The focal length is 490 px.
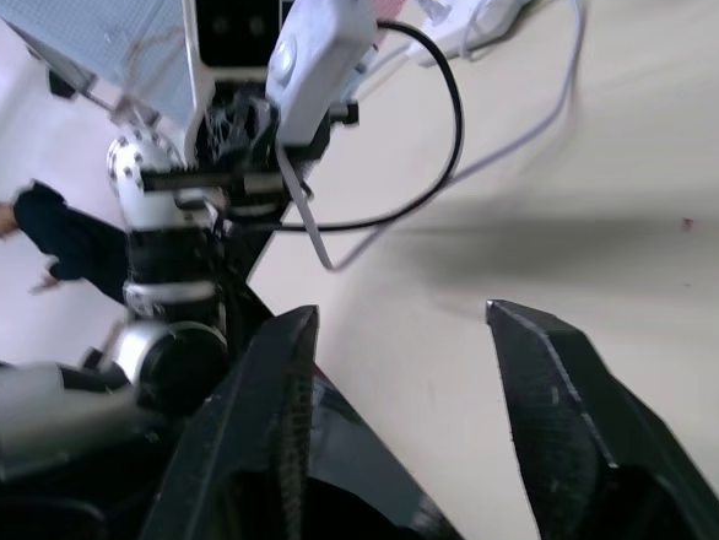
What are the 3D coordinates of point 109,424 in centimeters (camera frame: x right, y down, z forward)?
(-16.8, 10.4, 31.8)

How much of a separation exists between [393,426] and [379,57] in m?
0.559

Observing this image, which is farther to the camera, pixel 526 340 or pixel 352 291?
pixel 352 291

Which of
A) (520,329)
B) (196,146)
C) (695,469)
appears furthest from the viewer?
(196,146)

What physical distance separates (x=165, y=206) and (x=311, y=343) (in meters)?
0.287

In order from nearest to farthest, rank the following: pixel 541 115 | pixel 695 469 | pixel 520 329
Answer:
pixel 695 469, pixel 520 329, pixel 541 115

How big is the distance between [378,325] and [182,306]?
0.473 feet

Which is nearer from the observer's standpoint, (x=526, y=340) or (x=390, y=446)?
(x=526, y=340)

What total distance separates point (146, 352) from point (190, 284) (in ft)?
0.188

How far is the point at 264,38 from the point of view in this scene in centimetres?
22.3

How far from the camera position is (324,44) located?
0.137 metres

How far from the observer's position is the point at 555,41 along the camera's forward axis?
1.125ft

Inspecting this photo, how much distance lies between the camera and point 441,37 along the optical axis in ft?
1.504

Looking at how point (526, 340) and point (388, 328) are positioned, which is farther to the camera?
point (388, 328)

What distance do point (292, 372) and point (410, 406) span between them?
22.5 cm

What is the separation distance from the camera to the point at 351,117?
0.244m

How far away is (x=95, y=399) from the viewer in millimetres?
320

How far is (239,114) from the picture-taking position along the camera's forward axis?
18.6 cm

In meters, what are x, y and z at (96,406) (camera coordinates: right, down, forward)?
(-0.176, 0.092, 0.317)

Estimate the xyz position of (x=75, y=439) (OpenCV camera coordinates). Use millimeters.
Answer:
(-185, 111, 307)

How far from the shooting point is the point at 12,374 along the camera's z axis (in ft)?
1.015

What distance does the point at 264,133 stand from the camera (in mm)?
168

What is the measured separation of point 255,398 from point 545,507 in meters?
0.049
